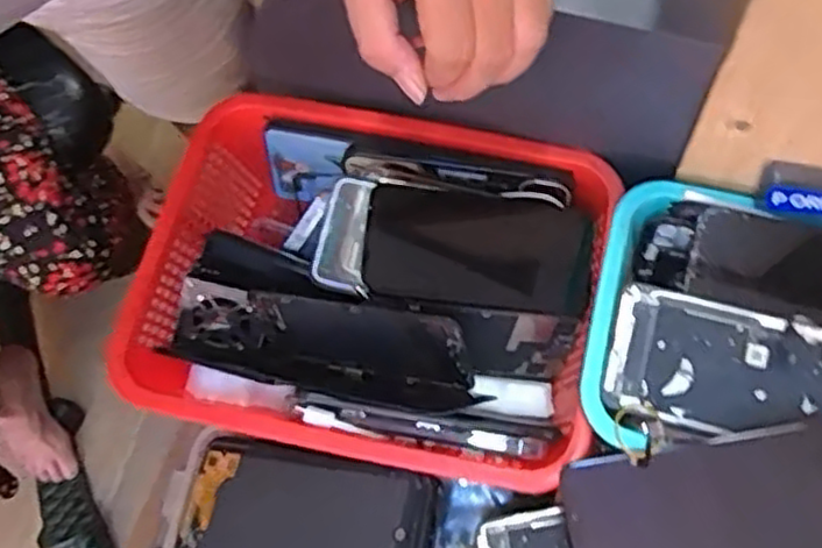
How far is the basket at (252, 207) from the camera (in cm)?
53.2
